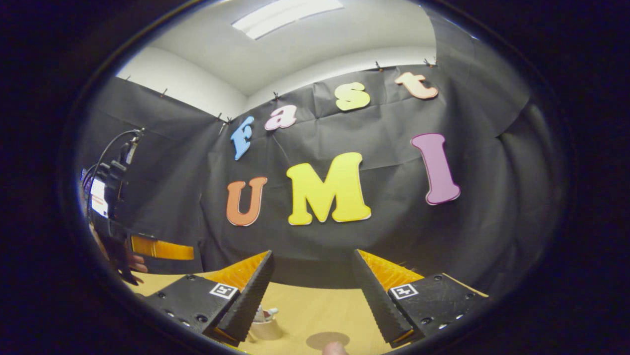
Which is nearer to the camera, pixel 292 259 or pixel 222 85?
pixel 292 259

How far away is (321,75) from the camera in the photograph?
152.5 cm

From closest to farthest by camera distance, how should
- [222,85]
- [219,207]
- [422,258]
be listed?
1. [422,258]
2. [219,207]
3. [222,85]

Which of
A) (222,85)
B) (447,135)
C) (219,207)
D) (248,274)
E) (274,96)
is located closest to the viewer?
(248,274)

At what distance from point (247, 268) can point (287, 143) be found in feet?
2.73

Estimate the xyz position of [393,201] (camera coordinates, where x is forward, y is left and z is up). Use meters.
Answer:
(0.503, -0.272, -0.092)

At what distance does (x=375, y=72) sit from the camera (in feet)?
2.57

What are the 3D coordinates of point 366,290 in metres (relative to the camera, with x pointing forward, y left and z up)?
(0.090, -0.040, -0.099)

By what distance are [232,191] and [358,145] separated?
790 millimetres

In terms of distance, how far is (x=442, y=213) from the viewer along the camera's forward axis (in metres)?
0.41

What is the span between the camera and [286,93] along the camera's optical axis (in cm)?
107.5

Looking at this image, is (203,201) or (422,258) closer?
(422,258)

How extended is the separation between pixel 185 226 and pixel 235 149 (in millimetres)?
776

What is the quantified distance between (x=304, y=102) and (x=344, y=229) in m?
0.89

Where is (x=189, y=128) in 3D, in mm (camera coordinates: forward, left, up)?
(1018, 1102, 499)

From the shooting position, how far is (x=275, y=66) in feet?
5.58

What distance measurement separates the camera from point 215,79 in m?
1.56

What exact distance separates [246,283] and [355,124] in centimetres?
79.1

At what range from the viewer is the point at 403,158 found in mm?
540

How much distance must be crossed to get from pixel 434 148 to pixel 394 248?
445 millimetres

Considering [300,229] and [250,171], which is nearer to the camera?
[300,229]

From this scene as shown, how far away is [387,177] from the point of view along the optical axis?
54.9 cm

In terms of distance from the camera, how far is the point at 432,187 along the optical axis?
0.44m
